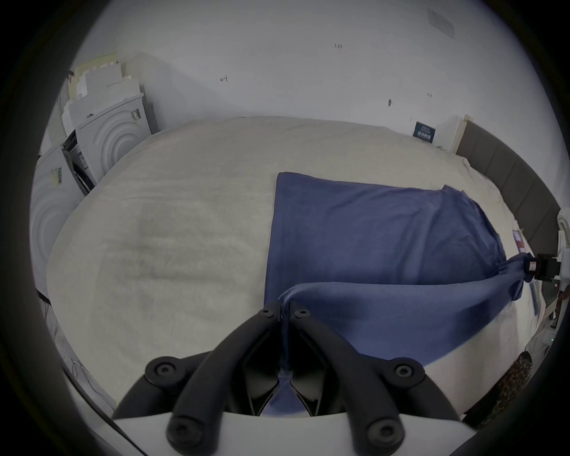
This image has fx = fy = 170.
Could you work out the distance between the point at (377, 277) and the point at (405, 114) (cm)? Just the number. 110.1
Say which is nearer to the lens: the point at (405, 114) or the point at (257, 160). point at (257, 160)
is the point at (377, 277) behind the point at (291, 154) depth-wise
True or false? false
How far away from the viewer does the point at (355, 168) sit (cm)? Just the number. 37.7
Let me know the depth of the point at (324, 177). (Unit: cm) Just the number. 34.4
Under 10 cm from the camera, the point at (215, 193)? True or false? false
